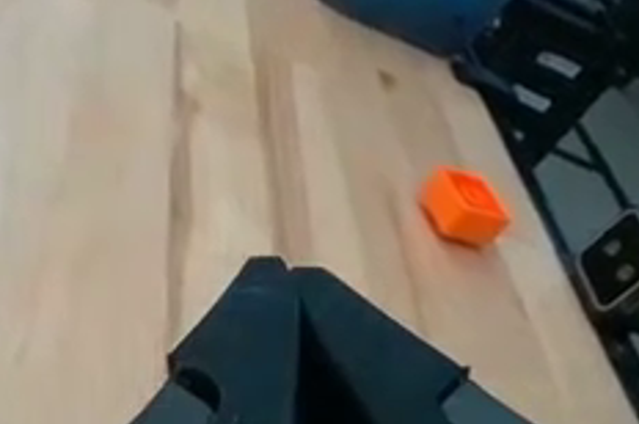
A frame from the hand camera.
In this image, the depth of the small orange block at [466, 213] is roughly 446 mm.
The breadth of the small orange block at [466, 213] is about 45 mm.
